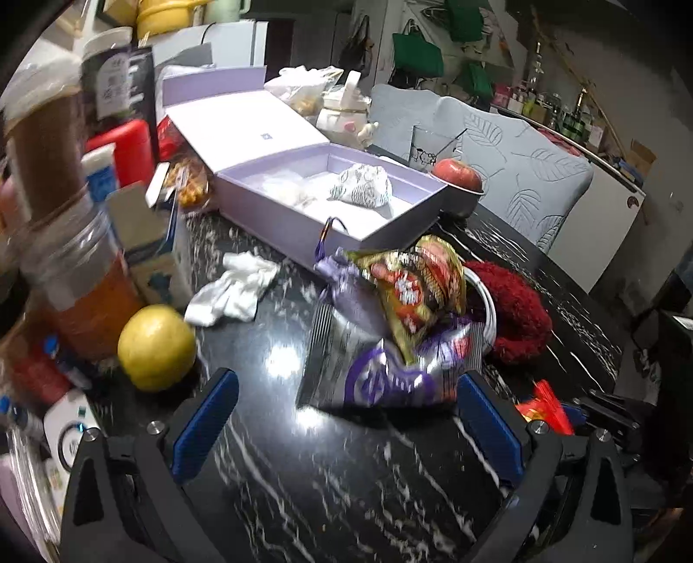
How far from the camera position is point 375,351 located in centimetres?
15.2

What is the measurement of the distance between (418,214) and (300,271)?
0.144 metres

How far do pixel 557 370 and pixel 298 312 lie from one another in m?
0.261

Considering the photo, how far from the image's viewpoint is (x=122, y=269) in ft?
0.469

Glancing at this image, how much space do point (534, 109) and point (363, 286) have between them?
1.874m

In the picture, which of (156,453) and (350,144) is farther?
(350,144)

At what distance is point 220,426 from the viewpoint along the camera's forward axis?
8.6 centimetres

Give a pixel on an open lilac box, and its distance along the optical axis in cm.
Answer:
(277, 225), 25.2 cm

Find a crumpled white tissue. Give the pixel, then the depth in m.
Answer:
(234, 290), 0.207 m

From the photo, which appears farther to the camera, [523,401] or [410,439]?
[523,401]

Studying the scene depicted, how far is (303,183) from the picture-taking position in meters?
0.335

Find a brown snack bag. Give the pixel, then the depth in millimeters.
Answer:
(412, 285), 170 millimeters

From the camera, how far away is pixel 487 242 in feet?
1.132

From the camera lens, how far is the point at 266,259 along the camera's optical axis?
0.262m

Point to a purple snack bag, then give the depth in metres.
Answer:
[381,381], 0.145 metres

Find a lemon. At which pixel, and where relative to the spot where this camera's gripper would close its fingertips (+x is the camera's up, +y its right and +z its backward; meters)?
[156,346], offset (0.003, -0.112, 0.004)

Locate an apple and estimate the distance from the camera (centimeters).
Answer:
[456,171], 32.7 centimeters

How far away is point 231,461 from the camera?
0.127 meters

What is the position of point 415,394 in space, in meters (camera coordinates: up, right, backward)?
(-0.057, 0.040, -0.140)

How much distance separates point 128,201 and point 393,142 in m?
0.951

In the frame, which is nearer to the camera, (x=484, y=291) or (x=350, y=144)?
(x=484, y=291)

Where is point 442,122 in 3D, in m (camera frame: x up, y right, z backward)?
(0.446, 0.253, -0.560)

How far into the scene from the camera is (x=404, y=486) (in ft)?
0.422
